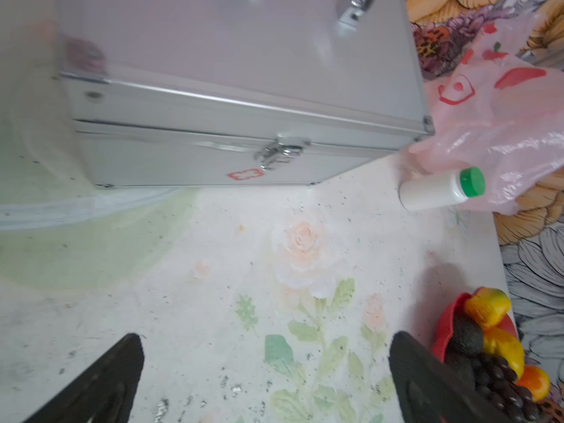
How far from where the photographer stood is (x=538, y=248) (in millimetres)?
622

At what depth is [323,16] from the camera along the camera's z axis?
0.160 meters

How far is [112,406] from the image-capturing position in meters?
0.076

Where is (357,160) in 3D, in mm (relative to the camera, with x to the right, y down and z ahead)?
(72, -46, 248)

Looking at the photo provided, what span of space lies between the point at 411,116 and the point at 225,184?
0.580ft

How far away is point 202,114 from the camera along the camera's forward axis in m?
0.125

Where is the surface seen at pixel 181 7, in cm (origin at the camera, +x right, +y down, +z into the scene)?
(-4.6, -8.7, 11.1)

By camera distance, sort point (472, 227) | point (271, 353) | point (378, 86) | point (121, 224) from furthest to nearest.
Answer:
point (472, 227), point (271, 353), point (121, 224), point (378, 86)

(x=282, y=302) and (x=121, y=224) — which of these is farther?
(x=282, y=302)

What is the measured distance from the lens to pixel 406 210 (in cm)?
44.5

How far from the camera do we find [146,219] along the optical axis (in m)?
0.230

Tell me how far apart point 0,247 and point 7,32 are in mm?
166

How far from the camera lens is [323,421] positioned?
29.5 centimetres

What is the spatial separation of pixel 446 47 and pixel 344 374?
60.3cm

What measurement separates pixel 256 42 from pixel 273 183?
17.1 centimetres

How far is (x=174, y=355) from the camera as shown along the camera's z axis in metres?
0.225

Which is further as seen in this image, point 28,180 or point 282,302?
point 282,302

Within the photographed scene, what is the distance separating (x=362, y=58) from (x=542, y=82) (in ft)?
1.194

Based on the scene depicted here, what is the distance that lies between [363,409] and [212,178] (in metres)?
0.321

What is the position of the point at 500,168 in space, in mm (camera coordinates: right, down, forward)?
(314, -58, 382)

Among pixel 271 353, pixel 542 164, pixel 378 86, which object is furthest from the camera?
pixel 542 164

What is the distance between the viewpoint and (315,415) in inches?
11.42

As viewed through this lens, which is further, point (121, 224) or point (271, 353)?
point (271, 353)
